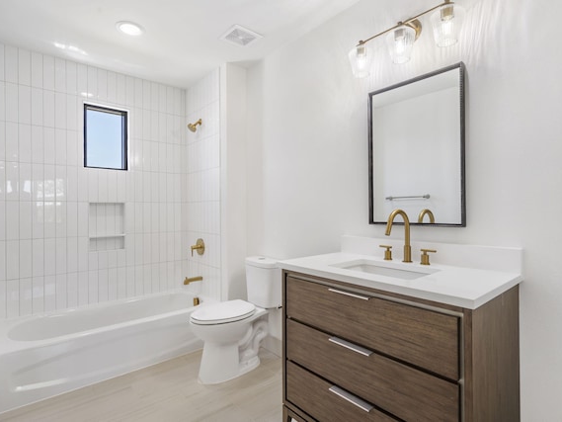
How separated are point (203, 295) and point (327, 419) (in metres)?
1.97

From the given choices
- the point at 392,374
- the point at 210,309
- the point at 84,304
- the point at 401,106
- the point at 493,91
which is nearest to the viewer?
the point at 392,374

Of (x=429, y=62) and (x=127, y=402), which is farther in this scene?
(x=127, y=402)

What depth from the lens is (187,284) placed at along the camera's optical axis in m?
3.09

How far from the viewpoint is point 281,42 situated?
241cm

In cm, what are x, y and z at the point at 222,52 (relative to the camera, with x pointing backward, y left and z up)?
(-257, 47, 127)

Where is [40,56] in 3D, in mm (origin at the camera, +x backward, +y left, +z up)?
(-2636, 1959, 1253)

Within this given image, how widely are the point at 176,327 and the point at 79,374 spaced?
0.67 m

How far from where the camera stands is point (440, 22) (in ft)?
4.60

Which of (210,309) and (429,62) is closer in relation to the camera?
(429,62)

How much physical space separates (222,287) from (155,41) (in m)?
2.02

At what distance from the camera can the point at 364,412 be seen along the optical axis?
119cm

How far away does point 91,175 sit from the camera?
2.87 metres

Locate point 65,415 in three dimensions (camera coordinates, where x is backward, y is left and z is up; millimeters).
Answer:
(-1847, 1229, -1169)

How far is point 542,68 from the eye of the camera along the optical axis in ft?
4.00

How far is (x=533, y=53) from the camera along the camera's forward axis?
1.24m

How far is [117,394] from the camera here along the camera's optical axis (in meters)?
2.04

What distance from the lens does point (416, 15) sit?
1615mm

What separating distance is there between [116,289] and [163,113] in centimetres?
178

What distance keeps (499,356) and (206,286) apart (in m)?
2.45

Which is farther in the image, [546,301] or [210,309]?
[210,309]

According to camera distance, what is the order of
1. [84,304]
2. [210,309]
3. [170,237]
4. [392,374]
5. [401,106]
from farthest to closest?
[170,237]
[84,304]
[210,309]
[401,106]
[392,374]

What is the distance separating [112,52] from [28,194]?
1308mm
